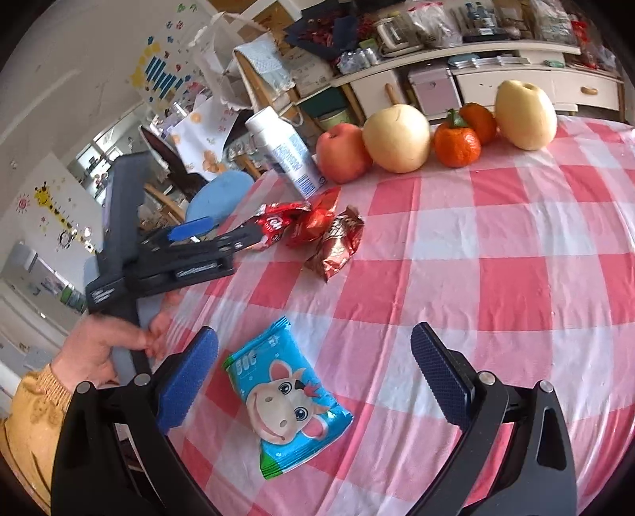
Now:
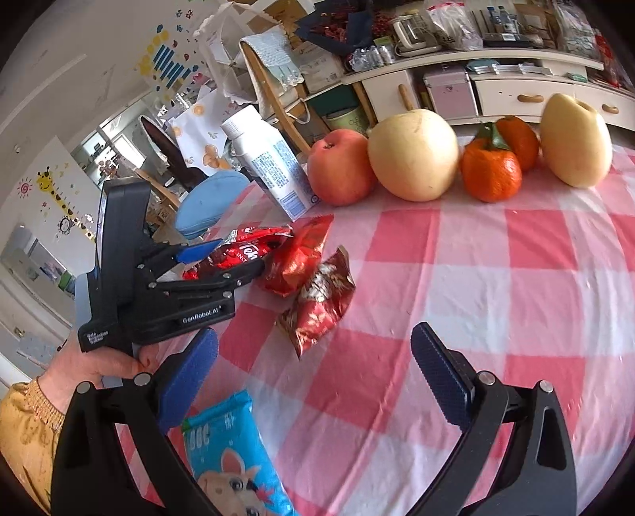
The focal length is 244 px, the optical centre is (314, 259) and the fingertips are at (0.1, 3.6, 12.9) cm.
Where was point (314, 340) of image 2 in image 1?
[337, 269]
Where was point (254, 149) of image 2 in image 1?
[274, 141]
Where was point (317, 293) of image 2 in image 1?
[336, 233]
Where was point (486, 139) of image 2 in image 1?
[450, 121]
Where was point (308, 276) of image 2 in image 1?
[326, 228]
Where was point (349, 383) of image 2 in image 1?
[367, 295]
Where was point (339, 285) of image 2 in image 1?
[352, 224]
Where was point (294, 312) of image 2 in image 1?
[319, 251]
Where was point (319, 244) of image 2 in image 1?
[332, 206]
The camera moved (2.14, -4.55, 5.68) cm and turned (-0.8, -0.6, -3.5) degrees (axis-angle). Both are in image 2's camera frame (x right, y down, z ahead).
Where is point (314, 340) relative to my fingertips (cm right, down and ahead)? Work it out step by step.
Same point in image 1: (337, 269)
Lens distortion: small
Corrected for the turn = (337, 269) rotated by (0.8, 0.6, 3.5) degrees = (339, 267)
Disparity in y = 267 - 340 = -73 px
Pixels from centre = 267 - 259 = 8 px
Depth = (focal length * move down - pixels from centre * move ahead) / disparity = (244 * (-4.55) - 8 * 5.68) / (-73) = (-1110.2 - 45.44) / (-73) = -1155.64 / (-73) = 15.8 cm
Right of the camera: about 0.1 cm
Down from the camera: about 5.5 cm
From the fingertips = (right, down, depth) - fingertips = (0.1, 5.5, 15.8) - (0.1, 3.6, 12.9) = (0.0, 1.9, 2.9) cm
Between the fingers? no
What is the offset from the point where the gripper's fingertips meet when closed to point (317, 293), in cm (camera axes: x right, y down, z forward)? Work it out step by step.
Same point in image 1: (336, 233)
Lens distortion: small
Corrected for the turn = (336, 233) rotated by (0.8, 0.6, 3.5) degrees = (340, 231)
Disparity in y = 231 - 293 = -62 px
Pixels from centre = 231 - 259 = -28 px
Depth = (focal length * move down - pixels from centre * move ahead) / disparity = (244 * (-4.55) - (-28) * 5.68) / (-62) = (-1110.2 - (-159.04)) / (-62) = -951.16 / (-62) = 15.3 cm
Right of the camera = (x - centre x) * depth / focal length = (317 - 314) * 15.3 / 244 = 0.2 cm
Down from the camera = (y - centre y) * depth / focal length = (293 - 259) * 15.3 / 244 = 2.1 cm
From the fingertips = (right, down, depth) - fingertips = (0.2, 2.1, 15.3) - (0.1, 3.6, 12.9) = (0.1, -1.5, 2.4) cm
Between the fingers? no
